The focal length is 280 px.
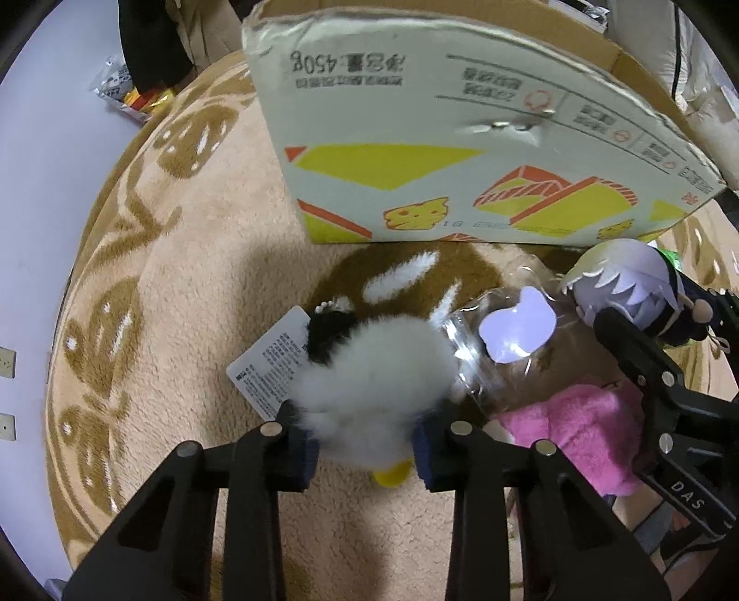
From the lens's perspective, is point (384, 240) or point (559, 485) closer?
point (559, 485)

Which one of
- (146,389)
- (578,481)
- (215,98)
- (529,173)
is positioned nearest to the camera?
(578,481)

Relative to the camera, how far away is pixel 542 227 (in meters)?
0.12

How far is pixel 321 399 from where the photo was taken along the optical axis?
0.09 meters

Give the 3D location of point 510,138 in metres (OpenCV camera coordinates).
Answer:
(0.045, -0.050, 0.069)

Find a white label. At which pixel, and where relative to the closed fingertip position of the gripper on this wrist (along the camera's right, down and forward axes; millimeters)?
(513,333), offset (74, -19, -3)

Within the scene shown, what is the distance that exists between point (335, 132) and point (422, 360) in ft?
0.26

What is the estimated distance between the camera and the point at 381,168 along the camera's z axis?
0.289 ft

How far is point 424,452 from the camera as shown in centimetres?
7.5

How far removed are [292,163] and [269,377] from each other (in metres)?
0.10

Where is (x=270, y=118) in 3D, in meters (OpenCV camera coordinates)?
(-0.026, -0.050, 0.063)

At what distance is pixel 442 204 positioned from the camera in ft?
0.36

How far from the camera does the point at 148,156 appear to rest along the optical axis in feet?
0.64

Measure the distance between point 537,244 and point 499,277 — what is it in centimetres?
3.9

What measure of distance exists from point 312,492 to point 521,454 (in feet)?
0.33

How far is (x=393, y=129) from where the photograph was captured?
70 millimetres

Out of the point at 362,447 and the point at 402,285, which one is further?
the point at 402,285

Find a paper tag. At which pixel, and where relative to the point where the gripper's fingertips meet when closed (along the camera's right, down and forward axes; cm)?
(270, 365), offset (-4.5, -0.4, -0.2)

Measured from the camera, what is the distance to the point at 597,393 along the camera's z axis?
0.08 meters
